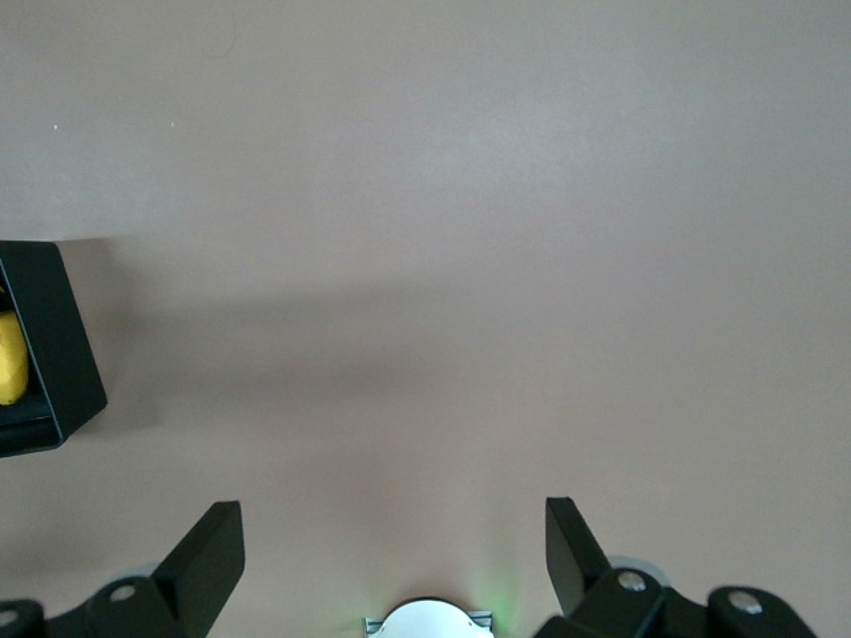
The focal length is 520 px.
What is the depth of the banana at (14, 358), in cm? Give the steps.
Real size ≈ 9.8 cm
Edges: (14, 314), (14, 403)
Apparent size = 403 − 314 = 89 px
Depth = focal length × real size ÷ apparent size = 520 × 9.8 ÷ 89 = 57.3 cm
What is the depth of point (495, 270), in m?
0.636
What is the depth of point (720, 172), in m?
0.605
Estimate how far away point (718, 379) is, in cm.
66.1
